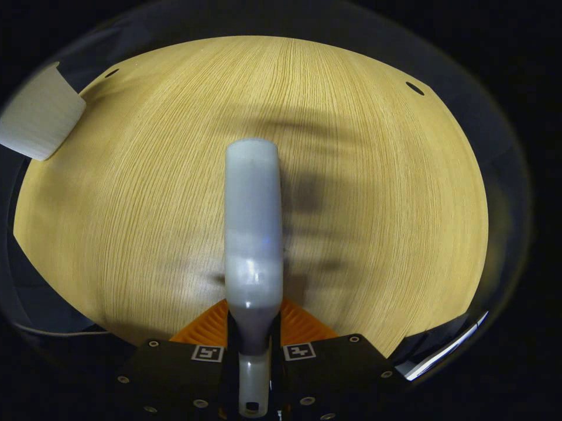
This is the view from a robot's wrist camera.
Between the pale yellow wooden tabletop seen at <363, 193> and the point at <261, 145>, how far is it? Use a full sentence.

The vector from the point at <261, 145> to the pale yellow wooden tabletop seen at <363, 193> has a length of 10.5 centimeters.

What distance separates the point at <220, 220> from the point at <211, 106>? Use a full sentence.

From the point at <220, 220> to the point at <211, 106> it is 13.9 centimeters.

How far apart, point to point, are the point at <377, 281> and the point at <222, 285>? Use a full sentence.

A string stretched from the point at <377, 281> to the point at <222, 285> would measure 13.9 centimeters.

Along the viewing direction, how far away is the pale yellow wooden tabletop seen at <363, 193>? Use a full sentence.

The range from the camera to the pale yellow wooden tabletop seen at <363, 193> is 16.1 centimeters.

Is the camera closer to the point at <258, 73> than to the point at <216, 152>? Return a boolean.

False

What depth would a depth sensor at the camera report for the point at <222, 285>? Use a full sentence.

The range from the camera to the point at <222, 285> is 13.4 centimeters.

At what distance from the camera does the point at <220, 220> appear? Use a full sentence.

The point at <220, 220> has a depth from the camera of 14.3 centimeters.

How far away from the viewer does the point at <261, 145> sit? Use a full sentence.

The photo places the point at <261, 145> at a depth of 11.1 centimeters.

